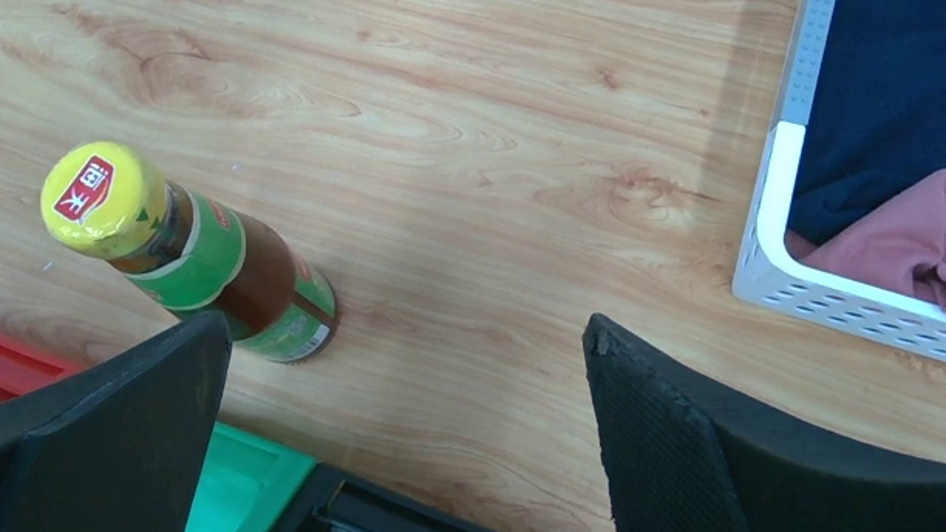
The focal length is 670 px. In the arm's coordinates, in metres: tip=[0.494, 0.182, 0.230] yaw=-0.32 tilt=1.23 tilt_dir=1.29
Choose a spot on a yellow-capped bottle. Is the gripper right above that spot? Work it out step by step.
Yellow-capped bottle: at (206, 260)
Going straight down, the gripper lands at: (458, 420)
Gap right in the picture ≈ -0.074 m
Gap up in the picture ≈ 0.038 m
Picture right, in the arm's axes = (cos(yaw), sin(yaw)) = (cos(-0.32), sin(-0.32)) = (0.949, -0.315)
Picture up, in the arm's axes = (-sin(yaw), cos(yaw)) = (0.315, 0.949)
Move = gap right × picture right + gap up × picture up = -0.074 × (0.949, -0.315) + 0.038 × (0.315, 0.949) = (-0.058, 0.059) m
Target = tip + move = (0.494, 0.182) + (-0.058, 0.059) = (0.436, 0.241) m
Length of the move = √((-0.058)² + 0.059²) = 0.083 m
Lined up (within 0.02 m)? 0.083 ≥ 0.02, so no
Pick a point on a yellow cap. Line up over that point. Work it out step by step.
Yellow cap: at (105, 187)
Going straight down, the gripper lands at: (458, 420)
Gap right in the picture ≈ -0.084 m
Gap up in the picture ≈ 0.045 m
Picture right, in the arm's axes = (cos(yaw), sin(yaw)) = (cos(-0.32), sin(-0.32)) = (0.949, -0.315)
Picture up, in the arm's axes = (-sin(yaw), cos(yaw)) = (0.315, 0.949)
Move = gap right × picture right + gap up × picture up = -0.084 × (0.949, -0.315) + 0.045 × (0.315, 0.949) = (-0.066, 0.069) m
Target = tip + move = (0.494, 0.182) + (-0.066, 0.069) = (0.428, 0.251) m
Length of the move = √((-0.066)² + 0.069²) = 0.095 m
Lined up before the move (within 0.02 m)? 0.095 ≥ 0.02, so no
